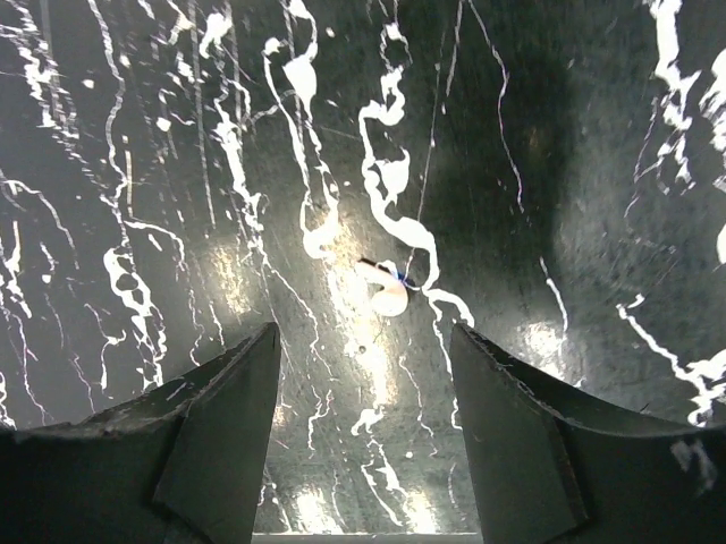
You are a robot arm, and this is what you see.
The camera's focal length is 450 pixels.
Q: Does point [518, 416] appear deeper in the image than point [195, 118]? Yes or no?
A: No.
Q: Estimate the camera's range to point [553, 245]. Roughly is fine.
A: From the lens, point [553, 245] is about 194 mm away.
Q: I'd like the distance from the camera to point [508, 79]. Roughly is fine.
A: Looking through the camera, point [508, 79] is about 181 mm away.
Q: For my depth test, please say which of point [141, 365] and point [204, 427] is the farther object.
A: Of point [141, 365] and point [204, 427], the more remote from the camera is point [141, 365].
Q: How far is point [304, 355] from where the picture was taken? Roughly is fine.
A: Looking through the camera, point [304, 355] is about 243 mm away.
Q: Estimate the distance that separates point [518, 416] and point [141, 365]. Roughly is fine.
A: A string stretched from point [518, 416] to point [141, 365] would measure 261 mm.
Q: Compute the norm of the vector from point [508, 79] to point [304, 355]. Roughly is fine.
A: The distance of point [508, 79] from point [304, 355] is about 167 mm.
